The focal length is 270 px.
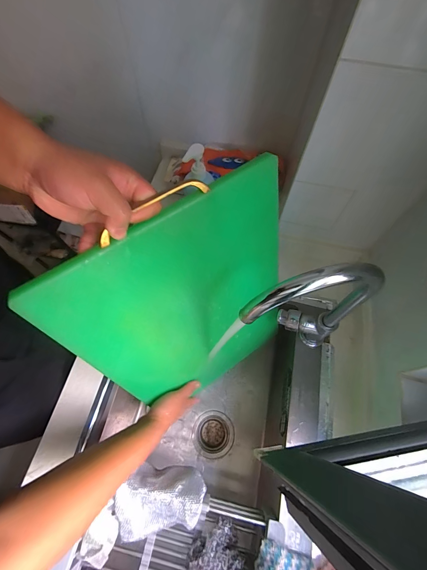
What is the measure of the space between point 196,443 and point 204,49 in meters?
0.937

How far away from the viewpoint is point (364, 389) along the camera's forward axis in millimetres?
546

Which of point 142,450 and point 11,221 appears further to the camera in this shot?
point 11,221

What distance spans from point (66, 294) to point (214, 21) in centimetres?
61.4

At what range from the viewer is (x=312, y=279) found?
0.304m

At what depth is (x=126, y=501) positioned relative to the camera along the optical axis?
0.494m

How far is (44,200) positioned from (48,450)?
0.484 meters

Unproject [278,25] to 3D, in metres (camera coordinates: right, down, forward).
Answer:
(0.124, -0.497, 0.521)

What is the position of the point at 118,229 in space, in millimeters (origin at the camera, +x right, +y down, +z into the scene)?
(-95, -55, 272)

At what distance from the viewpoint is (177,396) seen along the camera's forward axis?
0.553 metres

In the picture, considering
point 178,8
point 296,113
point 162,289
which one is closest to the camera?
point 162,289

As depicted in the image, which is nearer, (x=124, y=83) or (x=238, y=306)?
(x=238, y=306)

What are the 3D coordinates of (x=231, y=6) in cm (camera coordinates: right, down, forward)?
(3.3, -51.9, 50.8)

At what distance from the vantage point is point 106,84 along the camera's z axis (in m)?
0.781

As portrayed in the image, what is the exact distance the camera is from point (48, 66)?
0.773 metres

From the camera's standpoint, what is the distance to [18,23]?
694 mm

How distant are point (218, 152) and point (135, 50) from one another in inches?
12.12

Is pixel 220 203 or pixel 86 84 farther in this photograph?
pixel 86 84

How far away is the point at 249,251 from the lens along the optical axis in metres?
0.416

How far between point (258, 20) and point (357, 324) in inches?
24.75

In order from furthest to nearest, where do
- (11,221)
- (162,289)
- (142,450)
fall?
(11,221) → (142,450) → (162,289)

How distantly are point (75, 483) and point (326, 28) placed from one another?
0.826m

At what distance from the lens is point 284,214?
0.593 metres
